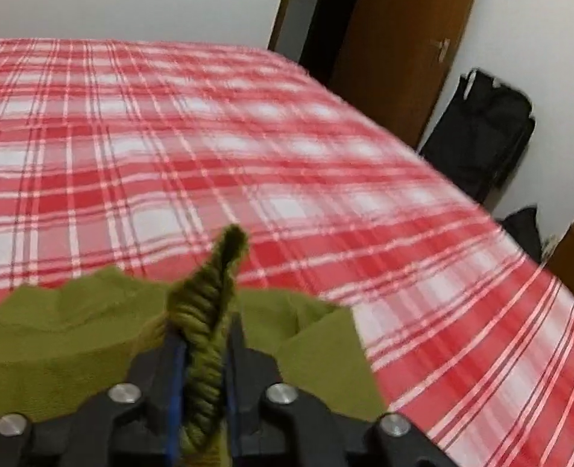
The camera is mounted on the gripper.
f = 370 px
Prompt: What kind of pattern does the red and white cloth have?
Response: Plaid

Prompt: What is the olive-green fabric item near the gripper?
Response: A piece of clothing

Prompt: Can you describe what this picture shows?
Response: A dark gripper is pinching up a fold of an olive-green garment lying on a red and white checked cloth, with a brown panel and a black item in the background.

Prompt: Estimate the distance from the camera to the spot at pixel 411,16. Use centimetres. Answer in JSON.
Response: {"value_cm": 210.7}

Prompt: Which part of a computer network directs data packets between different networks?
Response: A router

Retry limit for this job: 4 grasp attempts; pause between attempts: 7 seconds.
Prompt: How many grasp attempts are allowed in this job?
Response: 4 grasp attempts

